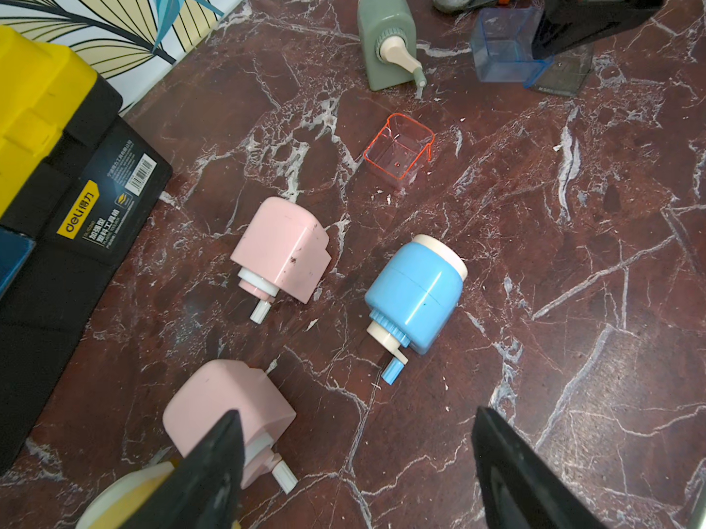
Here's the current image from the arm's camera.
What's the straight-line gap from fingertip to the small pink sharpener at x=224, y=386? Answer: 0.171 meters
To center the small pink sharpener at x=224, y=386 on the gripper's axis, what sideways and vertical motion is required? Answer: left by 0.094 meters, then down by 0.105 meters
